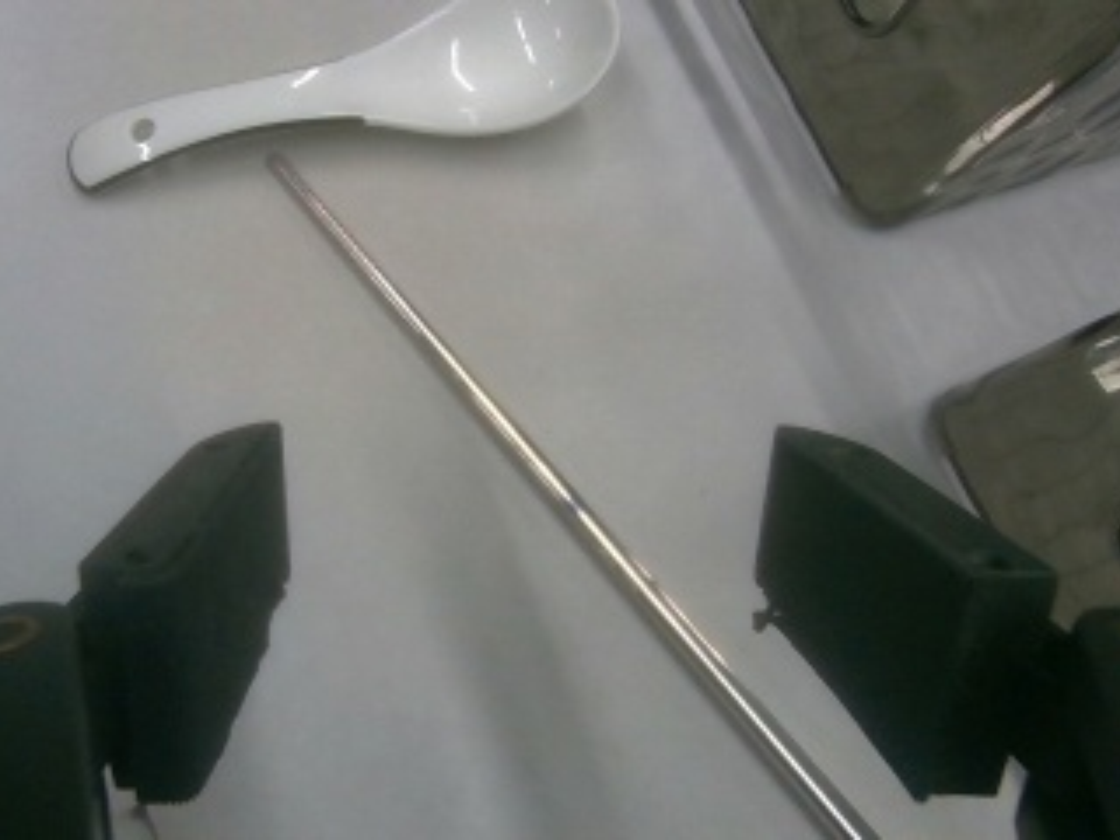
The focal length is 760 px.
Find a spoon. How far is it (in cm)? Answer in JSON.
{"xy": [488, 68], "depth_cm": 18.8}
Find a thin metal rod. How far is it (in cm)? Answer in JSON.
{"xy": [817, 796], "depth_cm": 15.9}
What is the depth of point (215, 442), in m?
0.093
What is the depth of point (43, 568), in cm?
15.7
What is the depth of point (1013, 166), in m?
0.185
